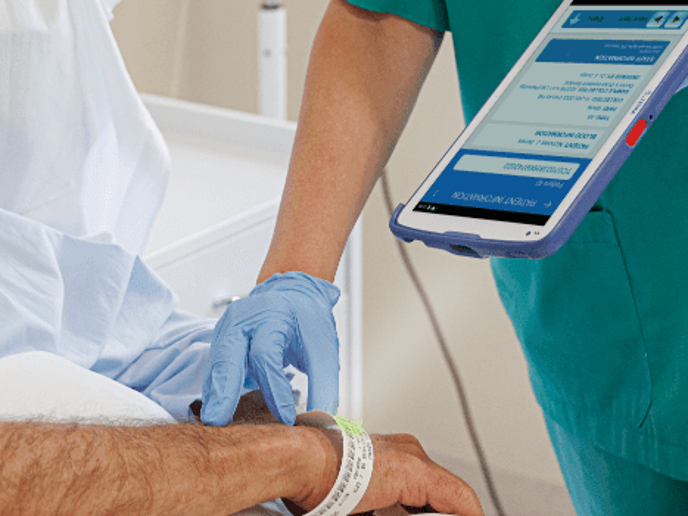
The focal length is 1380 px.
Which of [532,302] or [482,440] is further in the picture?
[482,440]

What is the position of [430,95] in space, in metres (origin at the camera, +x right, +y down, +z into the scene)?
(0.15, -0.28, 2.35)

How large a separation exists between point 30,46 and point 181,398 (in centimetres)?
45

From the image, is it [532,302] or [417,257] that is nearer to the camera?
[532,302]

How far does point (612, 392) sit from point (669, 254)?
0.13 metres

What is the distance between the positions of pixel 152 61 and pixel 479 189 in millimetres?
1648

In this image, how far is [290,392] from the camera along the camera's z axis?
102 cm

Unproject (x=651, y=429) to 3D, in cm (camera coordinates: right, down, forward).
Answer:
(24, 13, 108)

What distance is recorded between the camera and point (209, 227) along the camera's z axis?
169 centimetres

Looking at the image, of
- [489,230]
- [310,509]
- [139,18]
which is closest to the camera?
[489,230]

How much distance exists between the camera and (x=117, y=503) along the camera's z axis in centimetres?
98

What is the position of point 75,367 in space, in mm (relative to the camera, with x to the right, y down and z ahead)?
(-230, 94, 1183)

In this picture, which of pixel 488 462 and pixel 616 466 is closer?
pixel 616 466

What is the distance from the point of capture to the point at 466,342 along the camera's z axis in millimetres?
2502

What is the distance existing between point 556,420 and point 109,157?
66 centimetres

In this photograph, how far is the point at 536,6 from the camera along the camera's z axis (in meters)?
1.07

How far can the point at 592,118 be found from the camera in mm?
922

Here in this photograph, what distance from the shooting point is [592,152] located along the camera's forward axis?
89cm

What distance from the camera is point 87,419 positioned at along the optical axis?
3.49 feet

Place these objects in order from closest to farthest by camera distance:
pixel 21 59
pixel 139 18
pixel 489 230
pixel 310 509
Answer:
pixel 489 230
pixel 310 509
pixel 21 59
pixel 139 18

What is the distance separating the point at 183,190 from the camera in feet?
6.03

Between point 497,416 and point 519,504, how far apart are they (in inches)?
6.4

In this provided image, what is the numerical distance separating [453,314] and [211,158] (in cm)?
69
